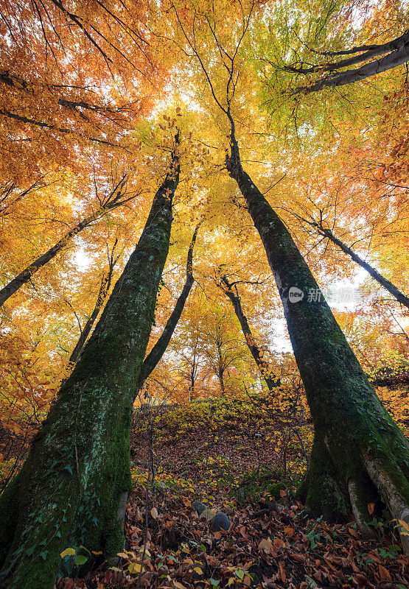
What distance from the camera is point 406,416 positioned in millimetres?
6809

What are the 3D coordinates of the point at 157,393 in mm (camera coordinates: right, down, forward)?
(-2026, 4258, 9508)

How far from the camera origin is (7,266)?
10062 mm

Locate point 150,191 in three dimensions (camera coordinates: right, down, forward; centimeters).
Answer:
(-208, -398, 857)

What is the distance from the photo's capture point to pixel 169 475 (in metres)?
4.63

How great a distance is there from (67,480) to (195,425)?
327 inches

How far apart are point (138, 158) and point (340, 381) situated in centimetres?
833

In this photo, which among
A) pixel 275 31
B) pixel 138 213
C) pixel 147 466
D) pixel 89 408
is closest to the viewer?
pixel 89 408

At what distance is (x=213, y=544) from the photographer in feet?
7.16

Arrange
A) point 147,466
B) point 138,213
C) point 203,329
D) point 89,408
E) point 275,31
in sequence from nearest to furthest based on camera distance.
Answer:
point 89,408, point 147,466, point 275,31, point 138,213, point 203,329

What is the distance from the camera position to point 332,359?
2.78m

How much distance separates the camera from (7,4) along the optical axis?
4.38 metres

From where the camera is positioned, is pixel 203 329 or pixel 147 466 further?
pixel 203 329

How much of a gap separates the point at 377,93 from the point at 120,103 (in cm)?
711

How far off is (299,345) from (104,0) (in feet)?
28.5

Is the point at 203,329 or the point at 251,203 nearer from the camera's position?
the point at 251,203

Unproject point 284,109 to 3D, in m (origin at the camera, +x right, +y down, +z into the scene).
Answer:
(2.20, -5.08, 6.07)

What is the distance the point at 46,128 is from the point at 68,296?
7573 millimetres

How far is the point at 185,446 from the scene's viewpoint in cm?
762

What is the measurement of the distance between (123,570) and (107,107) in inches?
335

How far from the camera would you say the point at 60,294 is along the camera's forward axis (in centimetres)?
1023

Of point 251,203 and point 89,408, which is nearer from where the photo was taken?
point 89,408

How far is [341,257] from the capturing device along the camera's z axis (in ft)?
33.7
